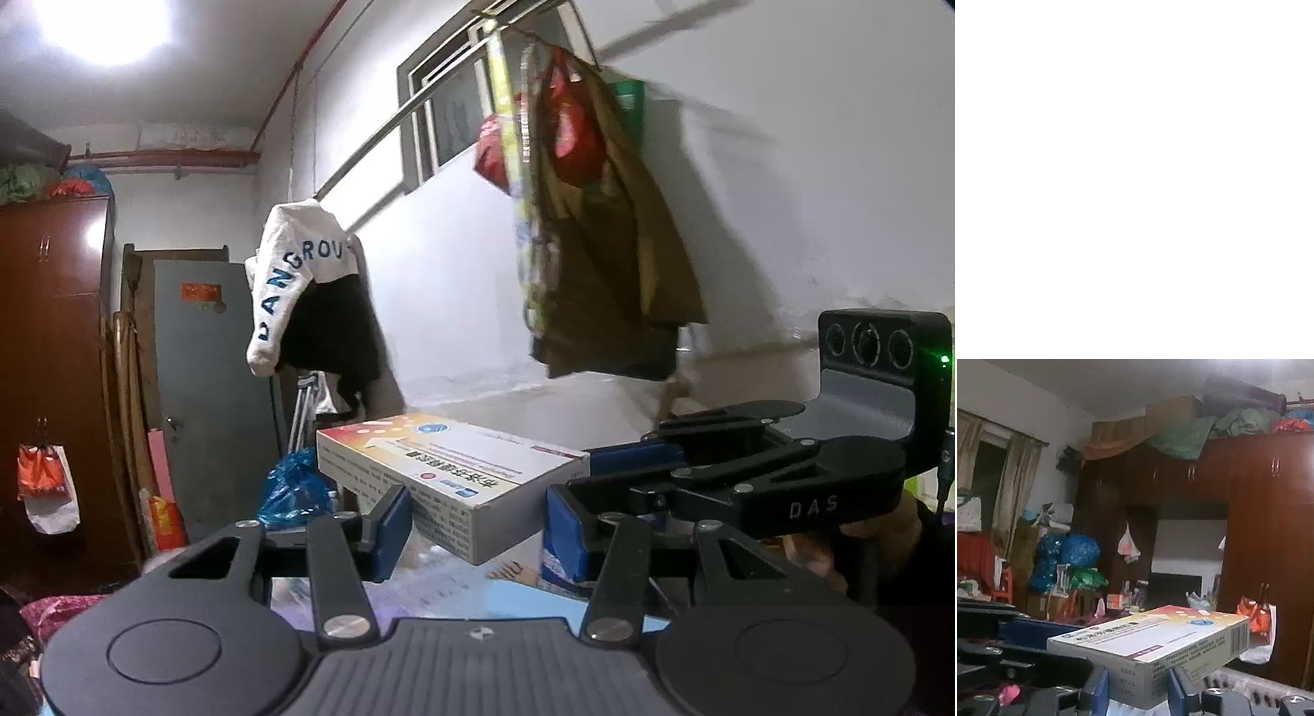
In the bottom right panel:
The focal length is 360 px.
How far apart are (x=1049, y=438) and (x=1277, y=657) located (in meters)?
3.535

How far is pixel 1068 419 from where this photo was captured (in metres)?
4.502

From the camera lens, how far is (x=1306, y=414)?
2.789 meters

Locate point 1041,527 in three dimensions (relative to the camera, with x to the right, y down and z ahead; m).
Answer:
(-1.025, -0.126, 3.885)

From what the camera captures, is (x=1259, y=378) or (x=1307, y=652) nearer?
(x=1307, y=652)

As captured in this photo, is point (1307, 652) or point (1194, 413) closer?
point (1307, 652)

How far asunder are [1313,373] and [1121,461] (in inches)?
84.77

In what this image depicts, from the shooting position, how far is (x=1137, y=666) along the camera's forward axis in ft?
0.445

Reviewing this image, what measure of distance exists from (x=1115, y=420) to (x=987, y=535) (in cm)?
191.4

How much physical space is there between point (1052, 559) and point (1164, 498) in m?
1.273

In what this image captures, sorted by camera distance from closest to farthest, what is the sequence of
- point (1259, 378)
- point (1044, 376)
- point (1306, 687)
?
point (1306, 687) < point (1259, 378) < point (1044, 376)

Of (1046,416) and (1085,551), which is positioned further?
(1046,416)

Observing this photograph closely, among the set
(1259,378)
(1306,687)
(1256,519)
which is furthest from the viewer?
(1259,378)

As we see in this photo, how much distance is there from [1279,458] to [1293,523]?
542mm

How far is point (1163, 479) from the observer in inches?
133.24

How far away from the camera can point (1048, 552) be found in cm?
364.7

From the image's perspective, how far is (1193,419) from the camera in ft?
10.907

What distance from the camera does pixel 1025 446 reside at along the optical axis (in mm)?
4107

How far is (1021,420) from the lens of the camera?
4075 mm

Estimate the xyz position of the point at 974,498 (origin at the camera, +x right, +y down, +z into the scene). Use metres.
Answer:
(-1.564, -0.417, 3.311)

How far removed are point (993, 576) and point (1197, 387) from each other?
2915 millimetres

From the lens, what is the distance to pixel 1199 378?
139.23 inches

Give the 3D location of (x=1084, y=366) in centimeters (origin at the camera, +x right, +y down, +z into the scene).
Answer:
(-56.0, -192.5, 373.0)
